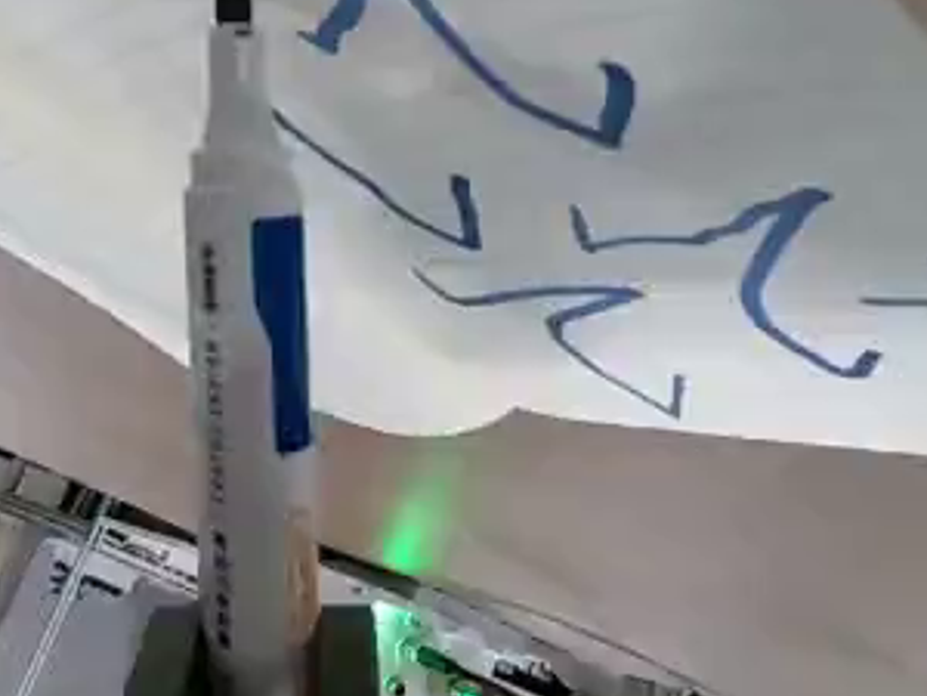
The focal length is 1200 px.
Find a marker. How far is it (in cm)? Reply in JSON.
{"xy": [242, 205], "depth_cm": 12.8}
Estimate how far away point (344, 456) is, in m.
0.514
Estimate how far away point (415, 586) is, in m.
0.887
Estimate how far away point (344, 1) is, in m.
0.139
